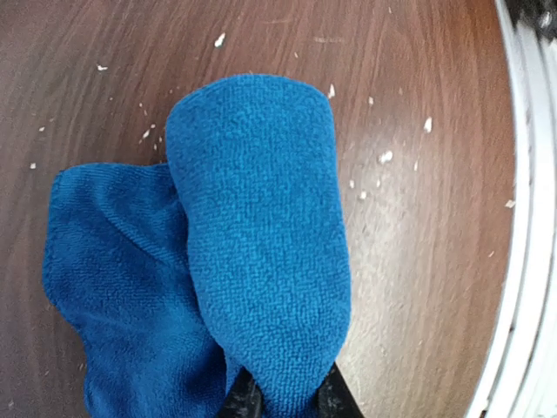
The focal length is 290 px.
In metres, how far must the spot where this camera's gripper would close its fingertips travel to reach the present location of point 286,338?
0.032

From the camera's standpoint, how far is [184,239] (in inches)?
4.21

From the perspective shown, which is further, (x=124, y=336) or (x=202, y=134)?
(x=124, y=336)

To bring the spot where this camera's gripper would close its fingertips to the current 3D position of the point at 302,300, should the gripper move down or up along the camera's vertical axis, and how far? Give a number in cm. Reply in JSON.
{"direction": "up", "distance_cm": 3.1}

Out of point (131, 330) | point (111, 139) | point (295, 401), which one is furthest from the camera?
point (111, 139)

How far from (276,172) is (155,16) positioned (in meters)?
0.136

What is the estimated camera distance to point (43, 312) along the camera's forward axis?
11.5 centimetres

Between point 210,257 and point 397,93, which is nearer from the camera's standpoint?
point 210,257

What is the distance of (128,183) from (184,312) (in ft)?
0.191

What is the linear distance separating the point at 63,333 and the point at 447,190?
213 millimetres

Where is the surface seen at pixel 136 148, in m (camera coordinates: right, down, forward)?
(-0.071, -0.033, 0.124)

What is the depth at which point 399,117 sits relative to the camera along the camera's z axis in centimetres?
13.4

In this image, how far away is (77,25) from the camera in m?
0.126

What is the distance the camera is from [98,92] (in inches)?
4.91

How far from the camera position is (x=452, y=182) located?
13.4 centimetres

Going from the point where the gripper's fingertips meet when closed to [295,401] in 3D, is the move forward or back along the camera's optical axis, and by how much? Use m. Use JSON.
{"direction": "back", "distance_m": 0.026}

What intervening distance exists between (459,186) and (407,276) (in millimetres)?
55

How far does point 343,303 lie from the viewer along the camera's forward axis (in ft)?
0.258

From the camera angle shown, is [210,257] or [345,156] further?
[345,156]

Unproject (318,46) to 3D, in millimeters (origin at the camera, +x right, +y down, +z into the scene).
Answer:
(17, -89, 134)

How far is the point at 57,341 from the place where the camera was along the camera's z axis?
0.114 m

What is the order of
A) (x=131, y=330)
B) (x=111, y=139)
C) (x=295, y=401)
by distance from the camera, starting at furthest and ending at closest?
(x=111, y=139)
(x=131, y=330)
(x=295, y=401)

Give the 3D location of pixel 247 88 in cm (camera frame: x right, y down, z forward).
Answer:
(-1.1, -3.8, 8.1)

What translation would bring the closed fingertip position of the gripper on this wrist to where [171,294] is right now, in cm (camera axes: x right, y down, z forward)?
(-4.5, -2.4, 1.1)

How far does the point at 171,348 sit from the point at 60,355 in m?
0.081

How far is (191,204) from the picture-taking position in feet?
0.275

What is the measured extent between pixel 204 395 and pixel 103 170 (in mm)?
104
